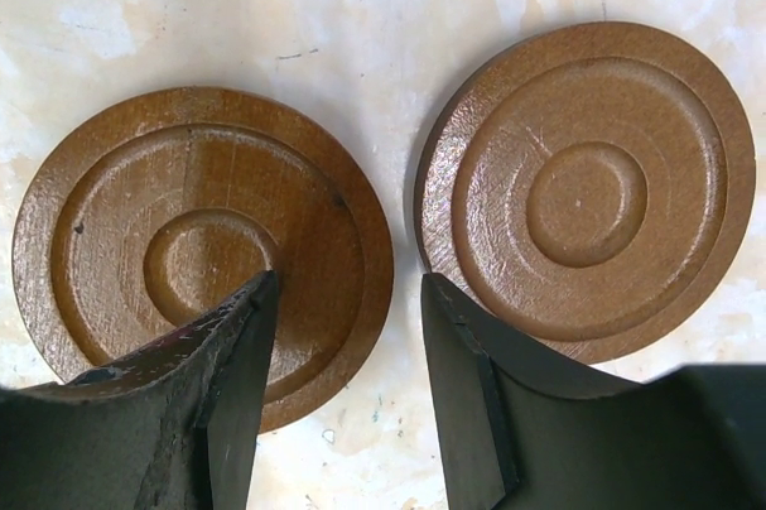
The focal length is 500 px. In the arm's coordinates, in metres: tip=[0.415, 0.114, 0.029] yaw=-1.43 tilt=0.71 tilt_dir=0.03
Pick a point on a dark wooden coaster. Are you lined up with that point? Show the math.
Dark wooden coaster: pixel (584, 186)
Where the gripper would land if lowered vertically: (349, 276)
Error right in the image ≈ 0.075 m
Error up in the image ≈ 0.029 m
Image right, in the arm's axes = (cos(yaw), sin(yaw)) = (cos(-1.43), sin(-1.43)) = (0.140, -0.990)
Image up, in the arm's axes = (-sin(yaw), cos(yaw)) = (0.990, 0.140)
Move = error right × image right + error up × image up = 0.075 × (0.140, -0.990) + 0.029 × (0.990, 0.140) = (0.039, -0.070) m
New position = tip + move = (0.415, 0.114) + (0.039, -0.070) = (0.454, 0.044) m
Distance to move = √(0.039² + (-0.070)²) = 0.080 m
Lined up (within 0.02 m)? 0.080 ≥ 0.02, so no
